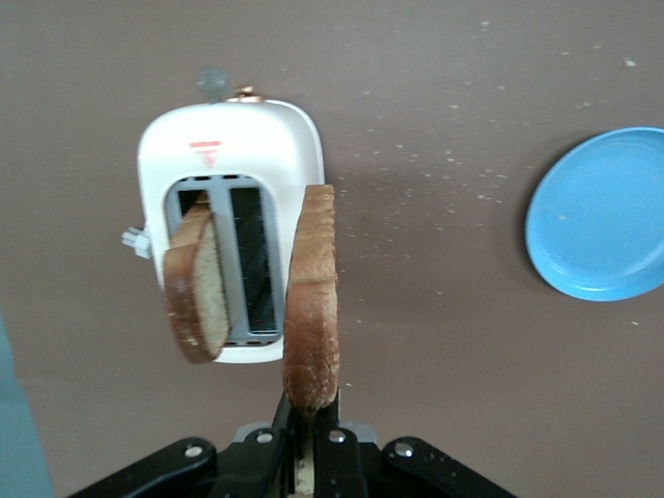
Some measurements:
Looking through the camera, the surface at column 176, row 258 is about 26.1 cm away.
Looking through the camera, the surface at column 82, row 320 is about 53.2 cm away.
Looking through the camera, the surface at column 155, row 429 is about 59.4 cm away.
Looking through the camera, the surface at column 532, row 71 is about 41.2 cm away.
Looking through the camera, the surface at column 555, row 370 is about 53.5 cm away.
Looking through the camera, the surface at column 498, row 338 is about 52.1 cm away.
